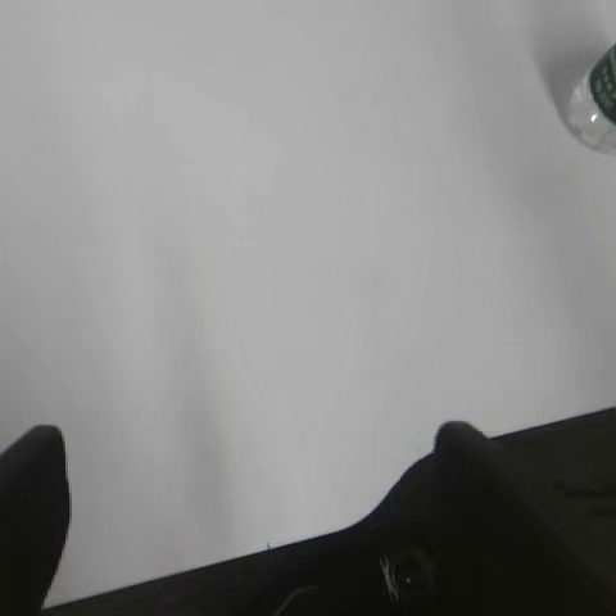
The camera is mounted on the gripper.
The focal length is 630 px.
how far do the fingers have to go forward to get to the bottle at 608,102
I need it in metres. Digits only. Answer: 0.265
For the hand to aim right at the bottle at 608,102, up or down according to its camera? Answer: up
How far left or right should I steer the arm to line up with the bottle at 608,102 (metres)? Answer: right 0.200
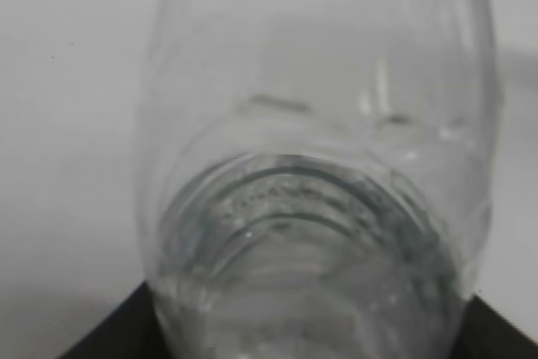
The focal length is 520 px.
how far do the fingers have to go forward to get to the bottle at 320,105
I need it in metres. Digits only. Answer: 0.185
How far left or right should I steer the arm to line up with the bottle (metres)? Answer: right 0.013
